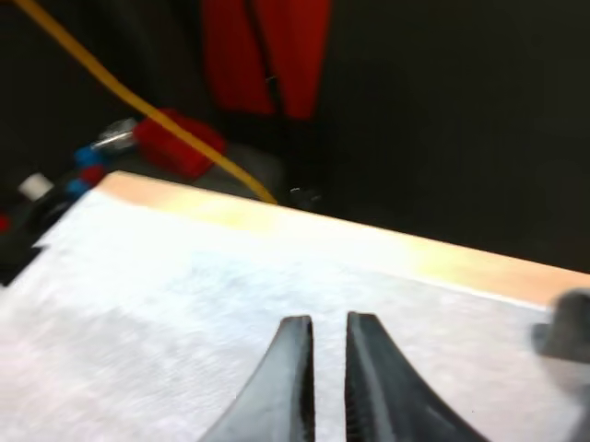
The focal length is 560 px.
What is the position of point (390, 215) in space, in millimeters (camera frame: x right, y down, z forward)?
(199, -33, 1258)

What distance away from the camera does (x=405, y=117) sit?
109.0cm

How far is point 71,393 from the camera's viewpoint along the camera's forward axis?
22.36 inches

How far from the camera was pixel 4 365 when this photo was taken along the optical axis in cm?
60.6

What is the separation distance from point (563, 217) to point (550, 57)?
28.4cm

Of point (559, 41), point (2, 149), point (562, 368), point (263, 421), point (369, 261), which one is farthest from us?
point (2, 149)

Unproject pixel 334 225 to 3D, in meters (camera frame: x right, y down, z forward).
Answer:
(0.038, -0.005, 0.657)

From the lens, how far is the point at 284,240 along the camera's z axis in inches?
26.10

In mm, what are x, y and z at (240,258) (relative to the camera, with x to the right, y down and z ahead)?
(-72, 34, 656)

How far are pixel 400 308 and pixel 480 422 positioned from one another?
0.134m

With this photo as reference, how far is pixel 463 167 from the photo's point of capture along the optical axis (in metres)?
1.080

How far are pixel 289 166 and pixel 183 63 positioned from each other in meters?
0.357

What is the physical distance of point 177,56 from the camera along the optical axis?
1.268 m

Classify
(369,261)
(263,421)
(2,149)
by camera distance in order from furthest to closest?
1. (2,149)
2. (369,261)
3. (263,421)

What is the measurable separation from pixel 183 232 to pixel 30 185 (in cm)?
62.6

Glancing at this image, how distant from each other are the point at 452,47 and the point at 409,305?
0.579m

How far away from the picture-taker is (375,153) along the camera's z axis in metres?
1.178

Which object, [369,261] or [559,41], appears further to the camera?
[559,41]

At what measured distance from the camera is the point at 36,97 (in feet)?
3.786

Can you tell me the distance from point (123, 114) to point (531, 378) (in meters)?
1.124

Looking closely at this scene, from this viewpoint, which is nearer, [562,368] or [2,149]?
[562,368]

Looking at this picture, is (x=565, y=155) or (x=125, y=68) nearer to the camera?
(x=565, y=155)

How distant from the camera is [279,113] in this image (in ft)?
3.456
